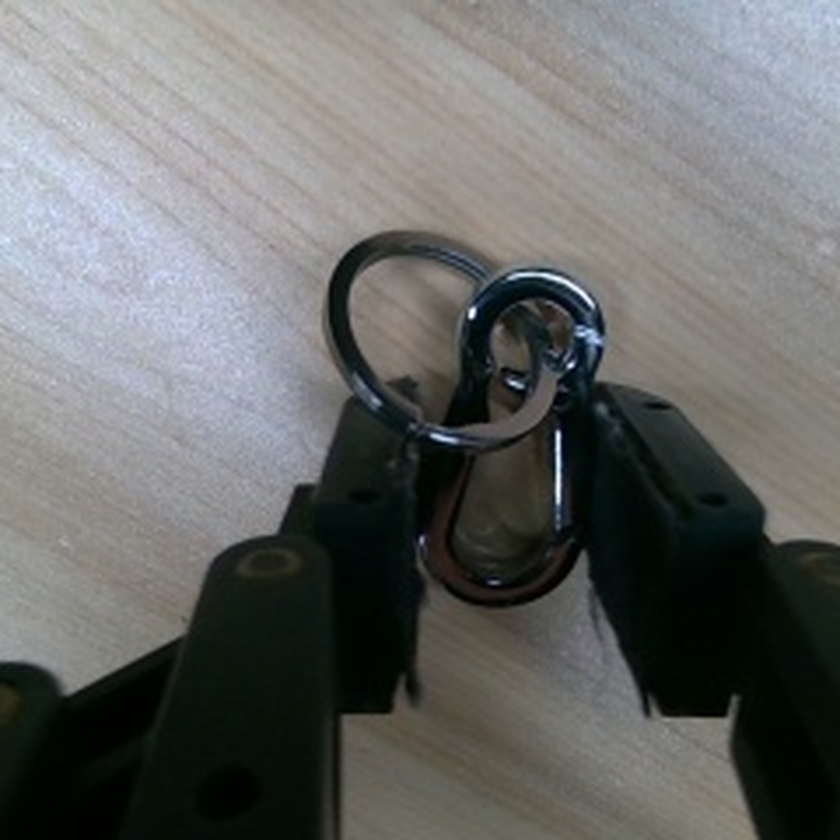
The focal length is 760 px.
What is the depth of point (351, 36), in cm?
9.1
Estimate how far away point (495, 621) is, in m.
0.115
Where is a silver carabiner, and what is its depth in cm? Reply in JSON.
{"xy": [530, 302], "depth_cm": 8.9}
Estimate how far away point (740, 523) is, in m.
0.070
